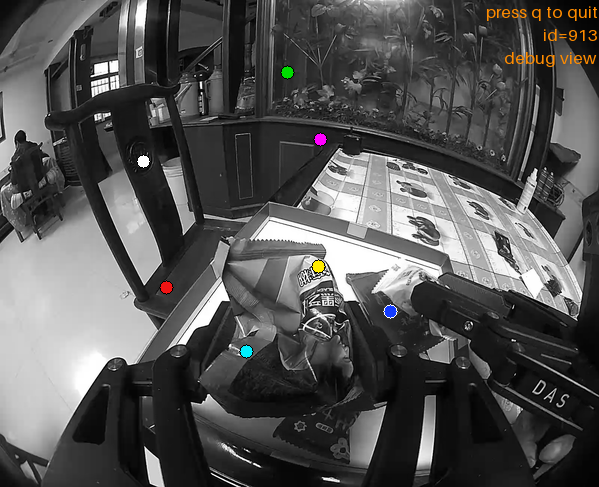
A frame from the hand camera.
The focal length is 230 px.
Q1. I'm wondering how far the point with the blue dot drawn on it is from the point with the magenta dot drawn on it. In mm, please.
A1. I'd say 1308 millimetres.

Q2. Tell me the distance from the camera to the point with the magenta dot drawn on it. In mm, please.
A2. The depth is 1272 millimetres.

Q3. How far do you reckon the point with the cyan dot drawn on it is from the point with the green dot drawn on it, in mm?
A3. Around 1567 millimetres.

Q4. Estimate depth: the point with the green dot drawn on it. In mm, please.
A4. It's 1154 millimetres away.

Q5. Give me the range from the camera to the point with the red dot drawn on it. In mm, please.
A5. About 520 millimetres from the camera.

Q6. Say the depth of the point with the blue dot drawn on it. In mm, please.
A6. Approximately 174 millimetres.

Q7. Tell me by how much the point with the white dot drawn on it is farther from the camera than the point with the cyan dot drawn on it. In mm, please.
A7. My estimate is 380 millimetres.

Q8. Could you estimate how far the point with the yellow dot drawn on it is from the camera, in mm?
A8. It's roughly 109 millimetres from the lens.

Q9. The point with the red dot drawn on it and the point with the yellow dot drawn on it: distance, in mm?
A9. Just about 529 millimetres.

